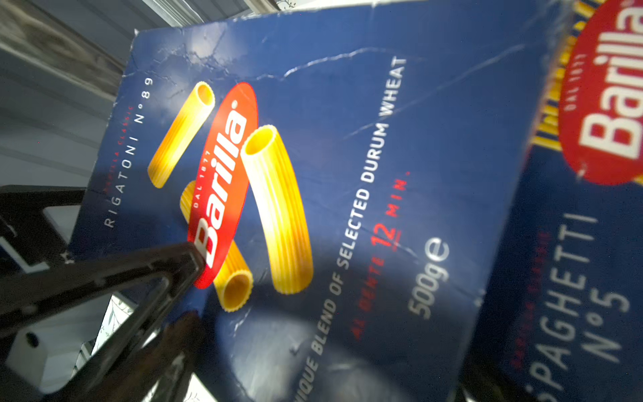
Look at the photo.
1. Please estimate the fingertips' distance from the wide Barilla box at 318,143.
About 70 mm.
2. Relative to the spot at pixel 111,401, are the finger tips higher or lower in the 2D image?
Higher.
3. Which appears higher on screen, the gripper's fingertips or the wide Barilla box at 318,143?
The wide Barilla box at 318,143.
